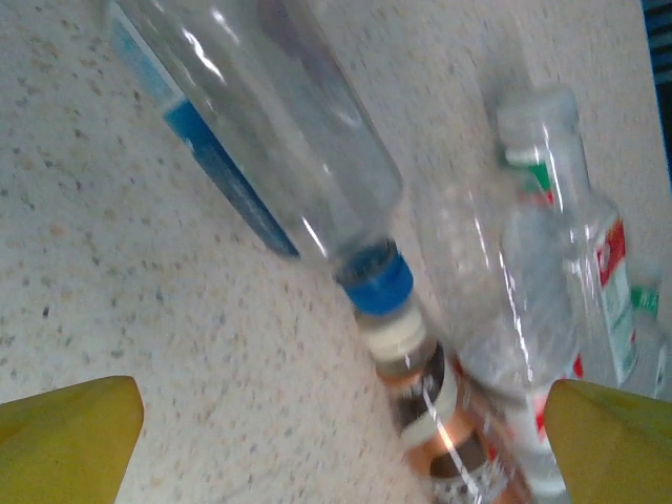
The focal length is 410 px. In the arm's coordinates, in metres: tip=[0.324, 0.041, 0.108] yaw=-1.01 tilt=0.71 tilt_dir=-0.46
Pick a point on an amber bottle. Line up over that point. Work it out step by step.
Amber bottle: pixel (440, 420)
Where the gripper would land: (207, 310)
Error right in the image ≈ 0.100 m
Error up in the image ≈ -0.063 m
Image right, in the arm's axes = (cos(yaw), sin(yaw)) = (cos(-1.01), sin(-1.01)) = (0.532, -0.847)
Image up, in the arm's axes = (-sin(yaw), cos(yaw)) = (0.847, 0.532)
Move = error right × image right + error up × image up = 0.100 × (0.532, -0.847) + (-0.063) × (0.847, 0.532) = (0.000, -0.118) m
Goal = tip + move = (0.324, 0.041) + (0.000, -0.118) = (0.324, -0.077) m
Distance to move = √(0.000² + (-0.118)²) = 0.118 m
Lined up before moving (within 0.02 m)? 0.118 ≥ 0.02, so no
